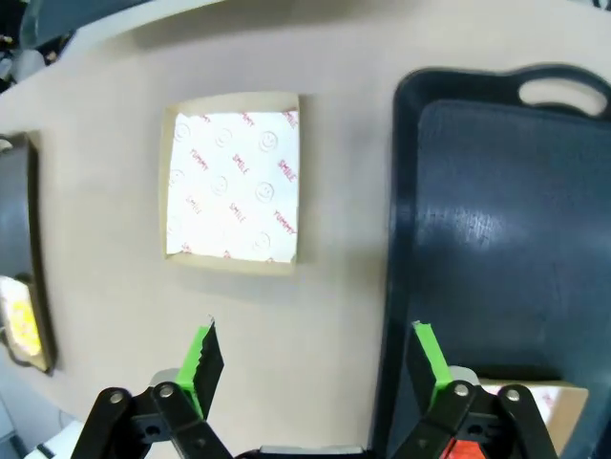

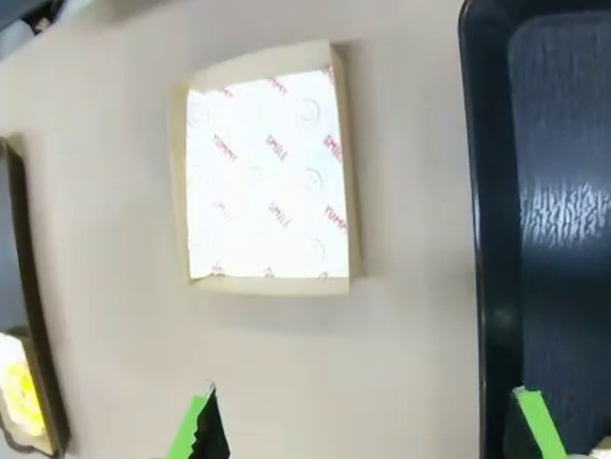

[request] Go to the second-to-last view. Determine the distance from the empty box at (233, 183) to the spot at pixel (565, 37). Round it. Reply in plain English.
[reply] Best guess: 33 cm.
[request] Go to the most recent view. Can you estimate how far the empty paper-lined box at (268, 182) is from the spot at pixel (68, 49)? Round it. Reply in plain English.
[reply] ~28 cm
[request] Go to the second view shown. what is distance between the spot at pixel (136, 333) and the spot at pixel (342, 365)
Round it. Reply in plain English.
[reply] ~21 cm
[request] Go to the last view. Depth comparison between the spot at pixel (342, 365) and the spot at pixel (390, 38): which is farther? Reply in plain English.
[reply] It's the spot at pixel (342, 365).
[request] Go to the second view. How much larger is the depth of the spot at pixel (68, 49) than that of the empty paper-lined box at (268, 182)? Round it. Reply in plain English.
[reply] Around 12 cm, I think.
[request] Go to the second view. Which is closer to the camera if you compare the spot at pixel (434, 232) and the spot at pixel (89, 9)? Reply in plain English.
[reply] I'd say the spot at pixel (434, 232).
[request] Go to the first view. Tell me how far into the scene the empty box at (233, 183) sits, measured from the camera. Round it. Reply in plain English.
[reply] Roughly 30 cm.
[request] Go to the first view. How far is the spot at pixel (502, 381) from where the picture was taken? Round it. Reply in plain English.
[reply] Maybe 24 cm.
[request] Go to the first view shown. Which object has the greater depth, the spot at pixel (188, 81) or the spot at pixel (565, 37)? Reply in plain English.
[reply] That's the spot at pixel (188, 81).
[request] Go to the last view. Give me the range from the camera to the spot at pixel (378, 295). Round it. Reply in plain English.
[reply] 31 cm or so.
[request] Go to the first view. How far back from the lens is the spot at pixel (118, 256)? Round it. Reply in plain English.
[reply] 35 cm from the camera.
